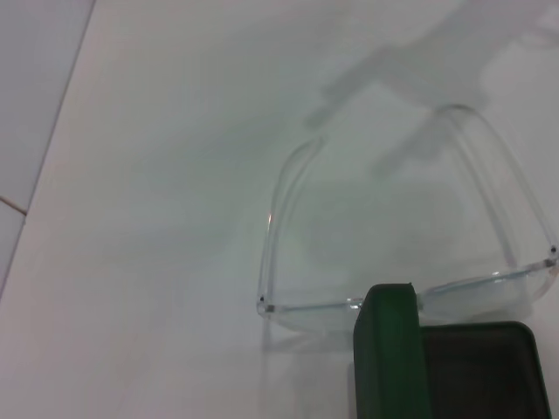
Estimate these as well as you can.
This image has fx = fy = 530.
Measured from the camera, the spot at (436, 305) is 29.1 cm away.
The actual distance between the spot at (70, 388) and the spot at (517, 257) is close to 29.1 cm.
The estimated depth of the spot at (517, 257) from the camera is 28.7 cm.
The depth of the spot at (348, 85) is 38.9 cm.
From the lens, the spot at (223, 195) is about 38.6 cm away.
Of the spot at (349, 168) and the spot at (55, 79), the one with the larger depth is the spot at (55, 79).
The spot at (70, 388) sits 35.9 cm from the camera.
